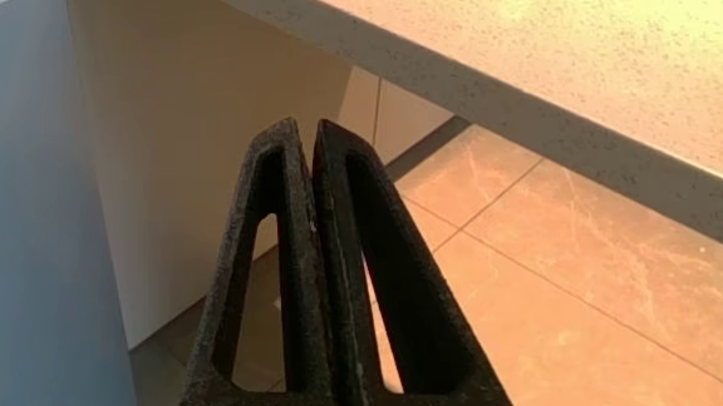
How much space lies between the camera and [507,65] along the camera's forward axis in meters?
0.55

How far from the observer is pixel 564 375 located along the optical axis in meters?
1.41

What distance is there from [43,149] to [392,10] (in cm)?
43.0

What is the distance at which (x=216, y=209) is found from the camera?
124.7 centimetres

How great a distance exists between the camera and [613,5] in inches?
24.37

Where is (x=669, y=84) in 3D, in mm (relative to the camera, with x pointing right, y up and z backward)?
(193, 76, -545)

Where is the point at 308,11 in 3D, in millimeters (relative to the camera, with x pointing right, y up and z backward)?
(-42, 147, -616)

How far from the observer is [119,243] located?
1113mm

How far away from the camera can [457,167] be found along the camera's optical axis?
1807 millimetres

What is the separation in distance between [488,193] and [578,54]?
118.7cm

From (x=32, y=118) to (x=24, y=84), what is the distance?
41 millimetres

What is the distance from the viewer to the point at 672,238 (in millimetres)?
1663

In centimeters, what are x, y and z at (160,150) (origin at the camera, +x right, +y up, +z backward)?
(-28.0, 7.2, -109.1)

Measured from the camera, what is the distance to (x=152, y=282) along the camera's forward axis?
1223mm

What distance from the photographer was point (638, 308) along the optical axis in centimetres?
153.1
